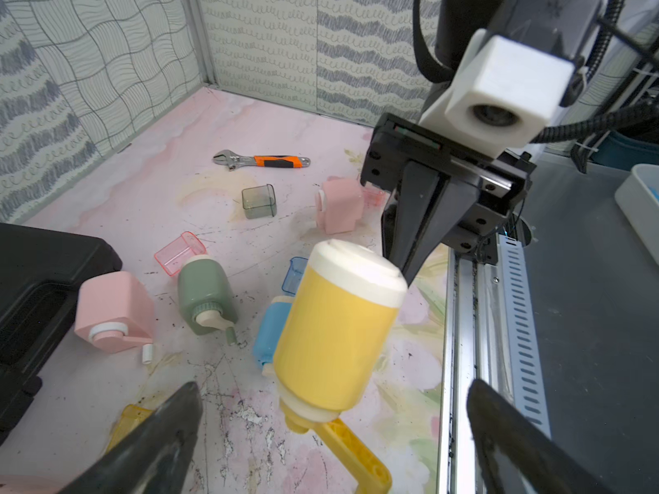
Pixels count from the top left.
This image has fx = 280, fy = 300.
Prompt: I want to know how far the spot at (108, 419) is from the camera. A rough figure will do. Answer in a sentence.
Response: Along the camera's viewing axis, the spot at (108, 419) is 32 cm out.

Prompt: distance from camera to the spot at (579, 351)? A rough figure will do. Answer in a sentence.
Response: Along the camera's viewing axis, the spot at (579, 351) is 39 cm out.

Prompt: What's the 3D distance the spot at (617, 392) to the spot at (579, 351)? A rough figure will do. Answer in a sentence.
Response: The vector from the spot at (617, 392) to the spot at (579, 351) has a length of 5 cm.

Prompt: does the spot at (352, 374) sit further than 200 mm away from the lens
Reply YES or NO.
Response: NO

